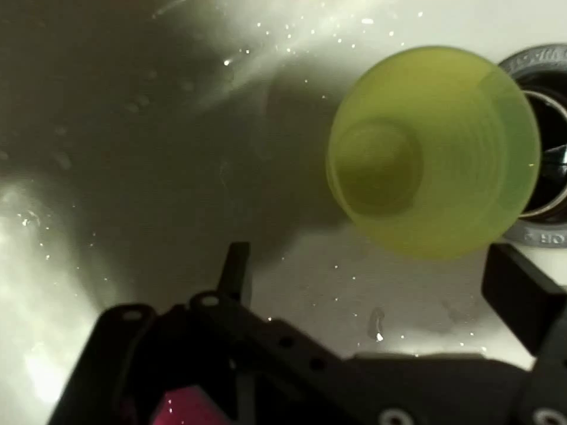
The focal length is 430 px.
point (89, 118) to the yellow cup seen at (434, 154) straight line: 18 centimeters
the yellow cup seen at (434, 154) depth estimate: 21 centimeters
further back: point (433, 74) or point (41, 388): point (41, 388)
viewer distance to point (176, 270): 24 centimeters
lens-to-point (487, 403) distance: 8 centimeters
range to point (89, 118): 23 centimeters
